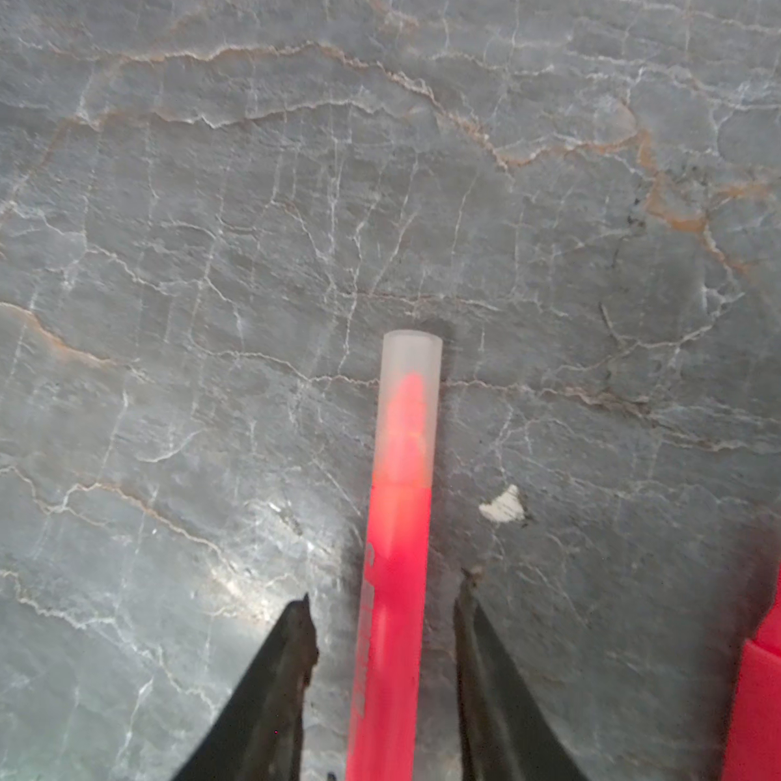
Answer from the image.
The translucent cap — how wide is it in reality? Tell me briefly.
For the translucent cap, the width is 1.5 centimeters.

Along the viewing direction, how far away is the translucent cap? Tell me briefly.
Looking through the camera, the translucent cap is about 11.1 centimeters away.

